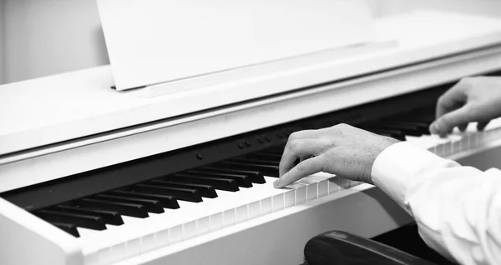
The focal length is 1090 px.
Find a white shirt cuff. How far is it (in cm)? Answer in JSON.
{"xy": [400, 169], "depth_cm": 132.3}
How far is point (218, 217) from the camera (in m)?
1.30
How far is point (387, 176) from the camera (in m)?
1.33
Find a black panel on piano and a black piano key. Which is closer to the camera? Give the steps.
Black panel on piano: at (204, 167), depth ≈ 147.9 cm
Black piano key: at (159, 197), depth ≈ 134.2 cm
Compare the depths: 134.2 < 147.9
Answer: black piano key
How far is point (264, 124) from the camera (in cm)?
154.7
